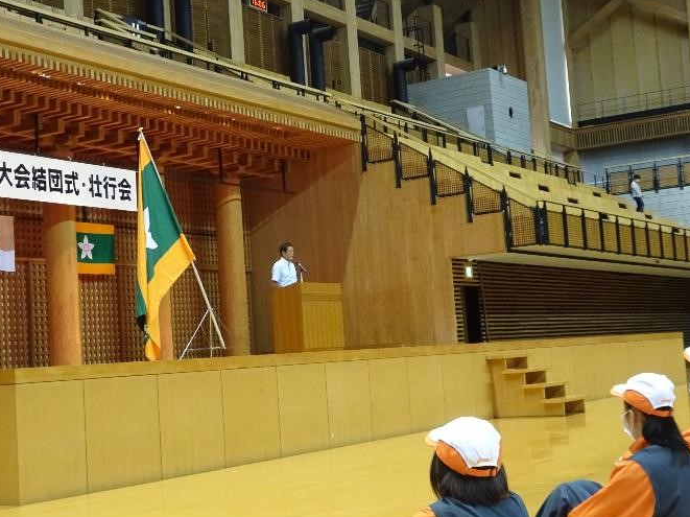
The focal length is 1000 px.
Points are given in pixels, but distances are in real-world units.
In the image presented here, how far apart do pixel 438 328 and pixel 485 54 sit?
47.6 ft

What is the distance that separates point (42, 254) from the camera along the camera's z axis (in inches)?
503

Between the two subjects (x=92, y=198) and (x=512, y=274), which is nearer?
(x=92, y=198)

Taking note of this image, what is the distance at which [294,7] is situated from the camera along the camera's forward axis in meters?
20.2

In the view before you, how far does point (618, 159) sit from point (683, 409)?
17.3m

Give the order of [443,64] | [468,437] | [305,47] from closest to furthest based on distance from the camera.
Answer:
[468,437]
[305,47]
[443,64]

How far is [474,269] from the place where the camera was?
52.5 ft

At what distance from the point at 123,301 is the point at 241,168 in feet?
8.92

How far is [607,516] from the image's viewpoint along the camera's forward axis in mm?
3238

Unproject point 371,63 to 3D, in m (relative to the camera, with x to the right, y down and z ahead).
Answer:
(0.59, -4.40, 22.79)

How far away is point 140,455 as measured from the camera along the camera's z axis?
7974 millimetres

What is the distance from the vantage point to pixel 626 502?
323 cm

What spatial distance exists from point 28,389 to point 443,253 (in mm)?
8452

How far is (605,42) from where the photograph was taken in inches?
1103

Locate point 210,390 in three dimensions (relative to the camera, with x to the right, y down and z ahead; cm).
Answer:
(-117, 114, 867)

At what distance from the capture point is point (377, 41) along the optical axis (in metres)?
23.3

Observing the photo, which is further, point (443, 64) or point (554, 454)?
point (443, 64)

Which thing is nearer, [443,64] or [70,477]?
[70,477]

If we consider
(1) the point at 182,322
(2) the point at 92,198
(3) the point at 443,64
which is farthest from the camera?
(3) the point at 443,64

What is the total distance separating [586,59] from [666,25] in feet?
7.48

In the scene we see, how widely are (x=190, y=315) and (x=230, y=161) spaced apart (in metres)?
2.34

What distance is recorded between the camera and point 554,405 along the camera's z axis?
12581mm

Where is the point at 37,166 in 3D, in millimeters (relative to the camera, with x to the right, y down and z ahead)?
(-3176, -946, 10415)
